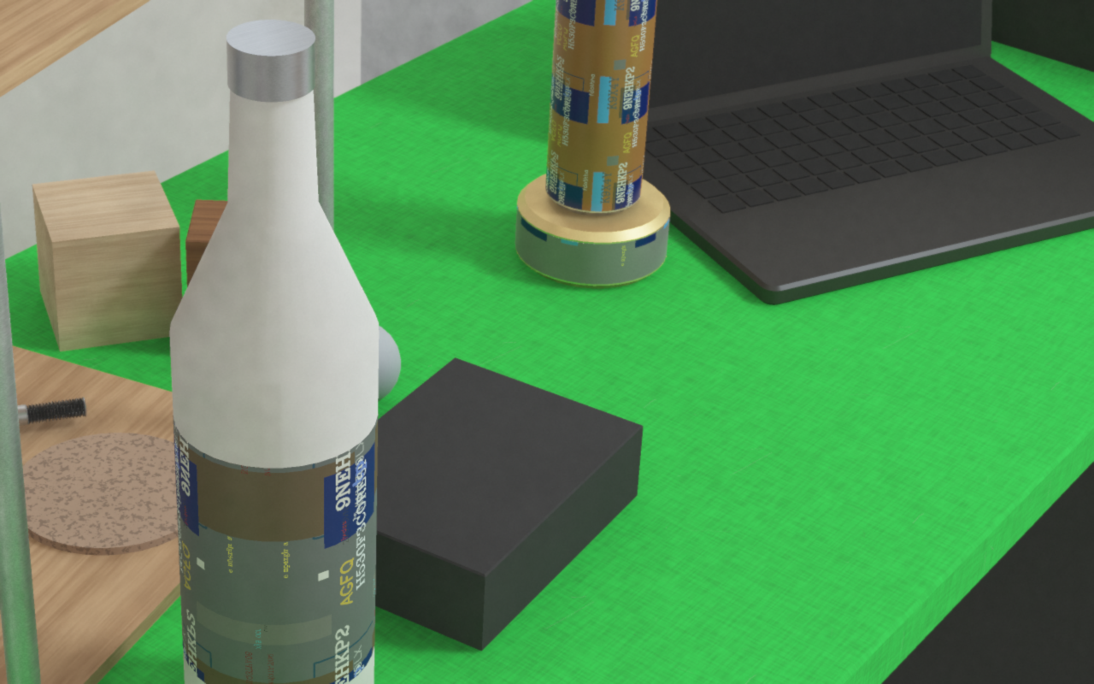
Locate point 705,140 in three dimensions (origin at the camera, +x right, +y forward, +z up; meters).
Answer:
(0.096, 1.365, 0.122)

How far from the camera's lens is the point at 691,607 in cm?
99.6

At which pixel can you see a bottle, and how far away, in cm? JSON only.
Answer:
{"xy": [275, 403], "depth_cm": 79.5}

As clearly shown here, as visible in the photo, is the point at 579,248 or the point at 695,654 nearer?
the point at 695,654

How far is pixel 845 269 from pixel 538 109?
0.886ft

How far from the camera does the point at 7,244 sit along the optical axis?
171.2 cm

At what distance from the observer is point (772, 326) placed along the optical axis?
120.7 centimetres

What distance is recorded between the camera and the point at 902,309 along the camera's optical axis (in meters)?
1.230

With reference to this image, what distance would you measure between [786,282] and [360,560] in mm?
436

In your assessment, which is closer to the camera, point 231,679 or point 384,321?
point 231,679

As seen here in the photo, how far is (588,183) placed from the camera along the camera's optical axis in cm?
121.4

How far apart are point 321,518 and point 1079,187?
668 mm

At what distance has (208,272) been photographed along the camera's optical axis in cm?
79.6

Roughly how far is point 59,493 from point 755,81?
574 mm

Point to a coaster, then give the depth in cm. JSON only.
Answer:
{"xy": [102, 494], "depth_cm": 102.6}

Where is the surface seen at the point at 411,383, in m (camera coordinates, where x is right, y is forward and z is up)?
(-0.069, 1.140, -0.021)

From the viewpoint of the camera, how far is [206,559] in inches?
33.11

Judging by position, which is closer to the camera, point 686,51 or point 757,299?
point 757,299

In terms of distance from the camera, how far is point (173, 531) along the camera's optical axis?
3.298 feet
